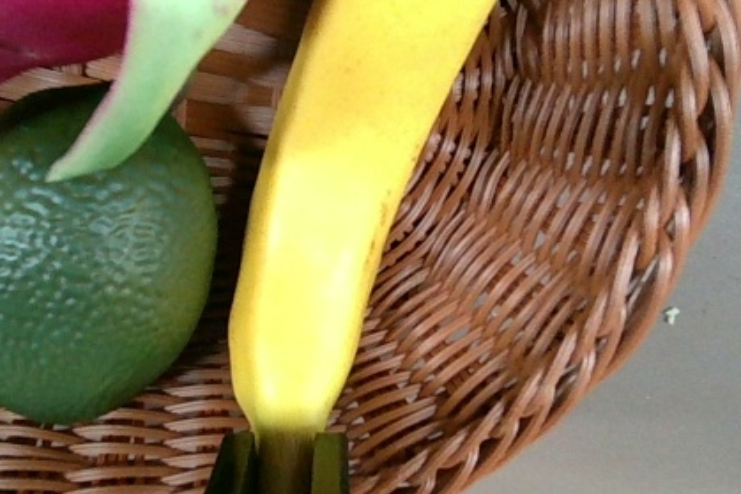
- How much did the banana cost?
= I can't tell the banana's price from the photo.
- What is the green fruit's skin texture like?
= bumpy and dimpled
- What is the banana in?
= The banana is in a wicker basket.
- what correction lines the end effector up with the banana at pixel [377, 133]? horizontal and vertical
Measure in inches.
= right by 0.8, up by 3.2
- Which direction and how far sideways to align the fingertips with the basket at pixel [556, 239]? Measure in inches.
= right by 2.6
